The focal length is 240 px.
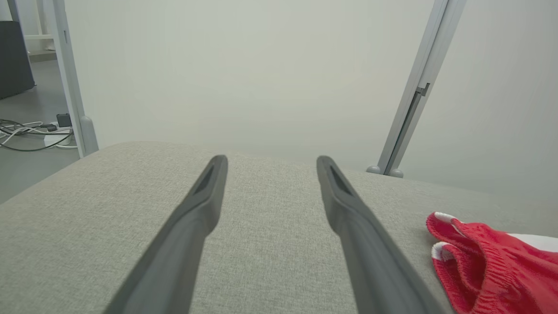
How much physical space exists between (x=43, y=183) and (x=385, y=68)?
72.7cm

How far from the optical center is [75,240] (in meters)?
0.23

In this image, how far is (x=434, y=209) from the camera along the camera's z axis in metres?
0.34

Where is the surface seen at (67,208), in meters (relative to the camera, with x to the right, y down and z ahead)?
(-0.248, 0.061, 0.270)

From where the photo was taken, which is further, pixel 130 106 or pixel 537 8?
pixel 130 106

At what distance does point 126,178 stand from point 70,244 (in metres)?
0.12

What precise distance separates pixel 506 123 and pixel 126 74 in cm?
112.6

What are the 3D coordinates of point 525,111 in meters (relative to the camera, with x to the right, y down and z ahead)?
(0.673, -0.121, 0.603)

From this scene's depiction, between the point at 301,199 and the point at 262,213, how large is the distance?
2.46 inches

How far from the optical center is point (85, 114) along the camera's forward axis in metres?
0.81

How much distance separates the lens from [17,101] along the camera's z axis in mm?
1428

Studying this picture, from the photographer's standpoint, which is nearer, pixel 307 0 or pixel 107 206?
pixel 107 206

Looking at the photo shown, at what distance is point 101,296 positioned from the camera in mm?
188

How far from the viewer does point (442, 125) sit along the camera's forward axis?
2.147 ft

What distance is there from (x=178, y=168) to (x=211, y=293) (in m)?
0.22

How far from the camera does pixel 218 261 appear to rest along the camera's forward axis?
0.753ft

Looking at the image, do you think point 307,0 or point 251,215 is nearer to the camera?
point 251,215

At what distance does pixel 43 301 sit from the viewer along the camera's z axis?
0.587 ft

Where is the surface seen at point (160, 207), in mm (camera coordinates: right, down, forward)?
(-142, 60, 285)

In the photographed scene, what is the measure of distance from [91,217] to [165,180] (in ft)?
0.32

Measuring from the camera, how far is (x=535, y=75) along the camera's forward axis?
22.01 inches

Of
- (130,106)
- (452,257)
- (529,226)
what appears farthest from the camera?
(130,106)

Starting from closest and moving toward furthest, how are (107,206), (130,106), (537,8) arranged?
1. (107,206)
2. (537,8)
3. (130,106)
